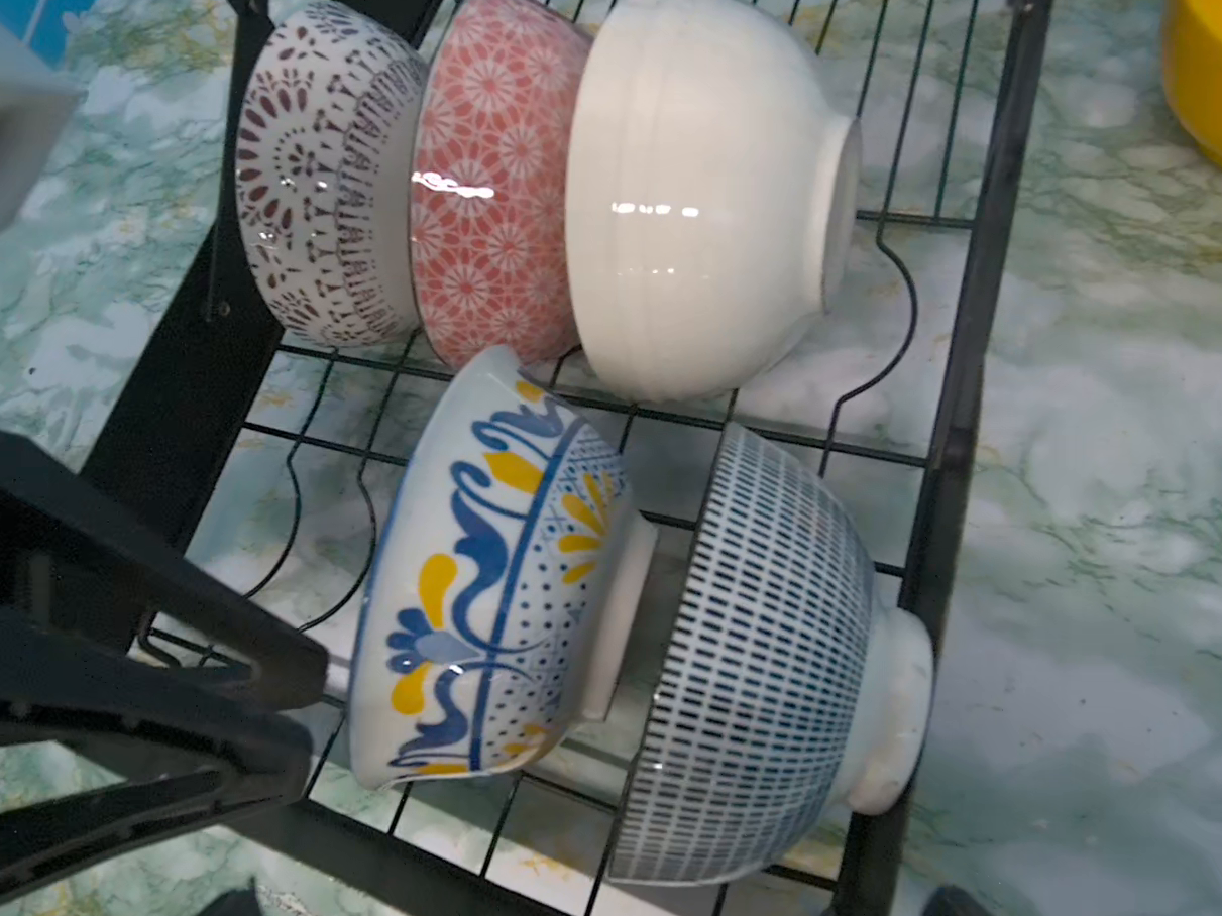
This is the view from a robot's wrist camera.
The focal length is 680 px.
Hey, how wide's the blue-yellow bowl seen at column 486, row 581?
5.2 cm.

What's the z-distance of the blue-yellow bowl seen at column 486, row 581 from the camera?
14.7 cm.

